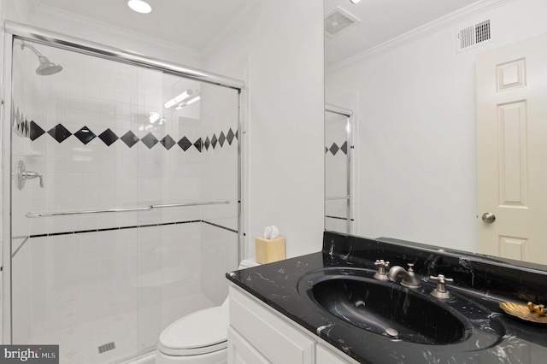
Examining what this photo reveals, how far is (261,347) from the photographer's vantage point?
0.83m

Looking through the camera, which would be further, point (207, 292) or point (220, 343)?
point (207, 292)

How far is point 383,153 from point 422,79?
0.31 metres

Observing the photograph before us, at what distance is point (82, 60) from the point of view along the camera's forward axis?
6.58 feet

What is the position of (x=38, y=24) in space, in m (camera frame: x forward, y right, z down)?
(2.00, -1.76, -1.19)

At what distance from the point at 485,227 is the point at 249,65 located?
1.78 metres

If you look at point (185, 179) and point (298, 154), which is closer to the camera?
point (298, 154)

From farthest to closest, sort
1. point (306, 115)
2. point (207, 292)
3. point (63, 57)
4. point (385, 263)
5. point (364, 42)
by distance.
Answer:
point (207, 292)
point (63, 57)
point (306, 115)
point (364, 42)
point (385, 263)

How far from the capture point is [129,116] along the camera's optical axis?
6.97 ft

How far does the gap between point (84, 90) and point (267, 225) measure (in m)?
1.76

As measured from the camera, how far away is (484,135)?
0.84 meters

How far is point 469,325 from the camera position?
0.65 metres

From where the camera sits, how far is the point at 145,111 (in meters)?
2.09

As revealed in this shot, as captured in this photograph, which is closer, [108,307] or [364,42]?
[364,42]

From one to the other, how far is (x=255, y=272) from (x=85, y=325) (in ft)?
6.03

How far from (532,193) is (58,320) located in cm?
282

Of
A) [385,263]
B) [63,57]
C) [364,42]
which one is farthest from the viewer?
[63,57]

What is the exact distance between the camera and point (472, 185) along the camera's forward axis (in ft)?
2.88

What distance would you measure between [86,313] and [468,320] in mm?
2492

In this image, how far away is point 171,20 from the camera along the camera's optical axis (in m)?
2.17

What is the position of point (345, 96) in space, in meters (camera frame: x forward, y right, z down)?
(1.30, 0.35, -0.42)

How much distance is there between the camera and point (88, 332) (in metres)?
1.98

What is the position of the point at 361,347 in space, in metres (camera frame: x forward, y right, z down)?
(0.57, 0.19, 0.35)
